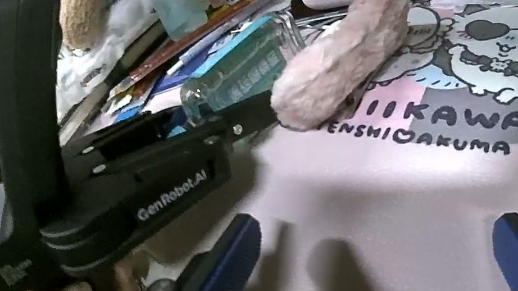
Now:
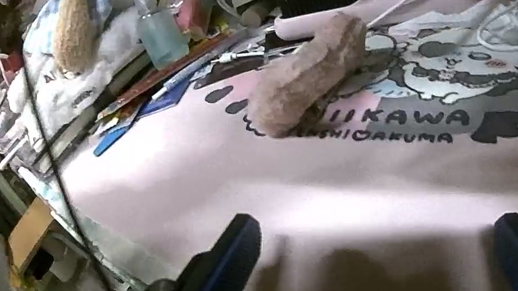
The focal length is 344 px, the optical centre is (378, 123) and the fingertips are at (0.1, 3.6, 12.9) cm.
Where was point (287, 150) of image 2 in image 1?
[317, 146]
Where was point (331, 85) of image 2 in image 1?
[369, 72]
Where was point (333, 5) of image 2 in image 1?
out of view
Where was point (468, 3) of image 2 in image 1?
out of view
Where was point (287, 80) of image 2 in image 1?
[319, 70]
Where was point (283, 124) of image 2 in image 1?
[313, 118]
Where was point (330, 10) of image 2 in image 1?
out of view
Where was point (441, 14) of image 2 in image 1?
out of view
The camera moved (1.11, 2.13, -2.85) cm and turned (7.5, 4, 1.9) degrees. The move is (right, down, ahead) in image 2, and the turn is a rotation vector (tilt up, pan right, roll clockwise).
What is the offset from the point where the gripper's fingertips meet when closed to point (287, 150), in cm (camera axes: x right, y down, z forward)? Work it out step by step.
Match in image 1: (317, 146)
Lens distortion: small
With the camera's turn undone = (317, 146) rotated by (-7.5, -4, -1.9) degrees = (292, 195)
Disparity in y = 195 - 150 = 45 px
Pixels from centre = 195 - 123 = 72 px
Depth = (focal length * move down - pixels from centre * move ahead) / disparity = (344 * 2.13 - 72 * (-2.85)) / 45 = (732.72 - (-205.2)) / 45 = 937.92 / 45 = 20.8 cm
Right of the camera = (x - centre x) * depth / focal length = (287 - 378) * 20.8 / 344 = -5.5 cm
Down from the camera = (y - centre y) * depth / focal length = (150 - 123) * 20.8 / 344 = 1.6 cm
From the fingertips = (right, down, depth) - fingertips = (-5.5, 1.6, 20.8) - (0.1, 3.6, 12.9) = (-5.6, -2.0, 7.9) cm
Between the fingers? no
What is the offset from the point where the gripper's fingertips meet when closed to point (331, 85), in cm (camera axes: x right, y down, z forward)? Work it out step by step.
Match in image 1: (369, 72)
Lens distortion: small
With the camera's turn undone = (369, 72) rotated by (-7.5, -4, -1.9) degrees = (344, 118)
Disparity in y = 118 - 85 = 33 px
Pixels from centre = 118 - 123 = -5 px
Depth = (focal length * move down - pixels from centre * move ahead) / disparity = (344 * 2.13 - (-5) * (-2.85)) / 33 = (732.72 - 14.25) / 33 = 718.47 / 33 = 21.8 cm
Right of the camera = (x - centre x) * depth / focal length = (331 - 378) * 21.8 / 344 = -3.0 cm
Down from the camera = (y - centre y) * depth / focal length = (85 - 123) * 21.8 / 344 = -2.4 cm
From the fingertips = (right, down, depth) - fingertips = (-3.0, -2.4, 21.8) - (0.1, 3.6, 12.9) = (-3.1, -6.0, 8.9) cm
Between the fingers? no
